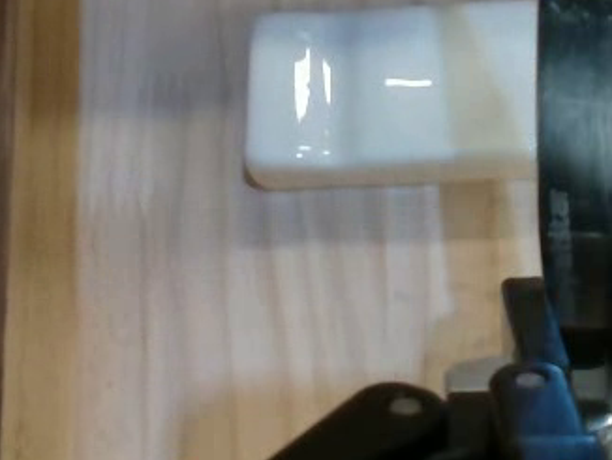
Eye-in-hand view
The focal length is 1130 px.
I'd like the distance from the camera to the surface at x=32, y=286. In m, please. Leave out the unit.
0.304
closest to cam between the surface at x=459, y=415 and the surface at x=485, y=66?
surface at x=459, y=415
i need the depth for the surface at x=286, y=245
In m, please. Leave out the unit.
0.293
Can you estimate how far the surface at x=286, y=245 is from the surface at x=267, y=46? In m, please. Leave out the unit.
0.051
